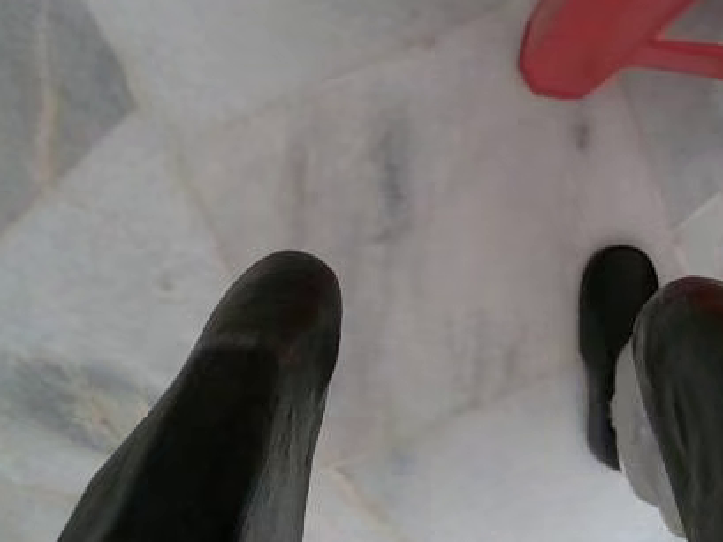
The distance from the camera to the spot at (202, 258) is 664 millimeters.
Looking through the camera, the spot at (4, 509) is about 699 millimeters away.
The distance between the lens and the spot at (628, 168) is 617 millimeters.
The range from the camera to the spot at (578, 119) is 620 millimeters.
Looking through the camera, the spot at (469, 383) is about 642 millimeters away.
